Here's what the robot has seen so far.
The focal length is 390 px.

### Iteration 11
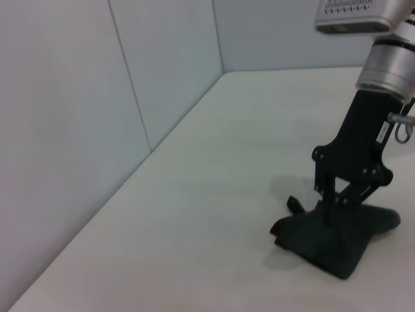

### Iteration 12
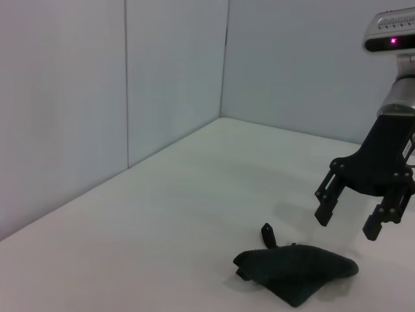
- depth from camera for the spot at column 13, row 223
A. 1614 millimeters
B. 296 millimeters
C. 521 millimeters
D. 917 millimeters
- C.
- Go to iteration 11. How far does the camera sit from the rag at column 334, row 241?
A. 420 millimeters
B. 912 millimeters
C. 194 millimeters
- A.
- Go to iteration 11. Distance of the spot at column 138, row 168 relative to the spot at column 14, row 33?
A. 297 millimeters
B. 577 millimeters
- A.
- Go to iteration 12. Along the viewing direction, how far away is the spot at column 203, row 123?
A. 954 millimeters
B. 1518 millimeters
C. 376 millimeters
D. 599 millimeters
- A.
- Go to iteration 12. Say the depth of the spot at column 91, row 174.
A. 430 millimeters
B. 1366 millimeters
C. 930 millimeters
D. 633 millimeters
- D.
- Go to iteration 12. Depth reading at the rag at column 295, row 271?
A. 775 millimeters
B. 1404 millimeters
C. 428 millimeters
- C.
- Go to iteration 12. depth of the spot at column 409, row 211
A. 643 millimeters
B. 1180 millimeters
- A.
